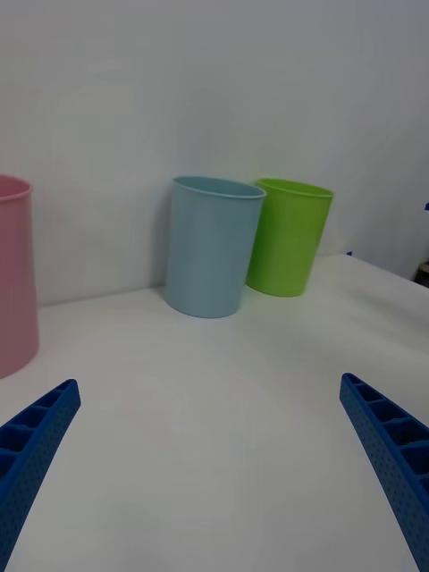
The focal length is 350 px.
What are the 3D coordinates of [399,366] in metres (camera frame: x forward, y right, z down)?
(0.552, 0.296, 0.125)

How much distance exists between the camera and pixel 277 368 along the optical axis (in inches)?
20.04

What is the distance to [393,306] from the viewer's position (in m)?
0.770

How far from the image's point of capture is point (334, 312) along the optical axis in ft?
2.294

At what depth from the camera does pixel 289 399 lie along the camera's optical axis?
17.71 inches

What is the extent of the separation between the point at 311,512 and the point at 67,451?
9.45 inches

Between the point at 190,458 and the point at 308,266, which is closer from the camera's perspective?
the point at 190,458

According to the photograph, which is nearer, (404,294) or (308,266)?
(308,266)

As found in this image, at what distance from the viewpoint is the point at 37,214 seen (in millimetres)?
511

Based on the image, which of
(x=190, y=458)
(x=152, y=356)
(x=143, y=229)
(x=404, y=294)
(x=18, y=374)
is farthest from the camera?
(x=404, y=294)

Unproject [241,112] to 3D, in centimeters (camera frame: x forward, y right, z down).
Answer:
(63.7, 5.2, -32.0)

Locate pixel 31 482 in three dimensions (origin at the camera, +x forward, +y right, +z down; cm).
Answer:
(10.8, -5.6, 6.0)

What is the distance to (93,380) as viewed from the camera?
0.432 m

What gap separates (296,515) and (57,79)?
571 millimetres

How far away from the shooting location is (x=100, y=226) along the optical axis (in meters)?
0.577

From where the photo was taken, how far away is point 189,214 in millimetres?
534

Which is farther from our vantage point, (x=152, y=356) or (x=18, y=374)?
(x=152, y=356)

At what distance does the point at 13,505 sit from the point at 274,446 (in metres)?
0.335

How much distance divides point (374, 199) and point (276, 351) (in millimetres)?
713

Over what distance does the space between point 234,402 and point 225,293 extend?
20.9 centimetres

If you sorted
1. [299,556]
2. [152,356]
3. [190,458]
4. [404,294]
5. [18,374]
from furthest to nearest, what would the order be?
1. [404,294]
2. [152,356]
3. [18,374]
4. [190,458]
5. [299,556]

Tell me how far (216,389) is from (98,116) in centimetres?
41.5

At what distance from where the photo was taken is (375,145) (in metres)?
0.922
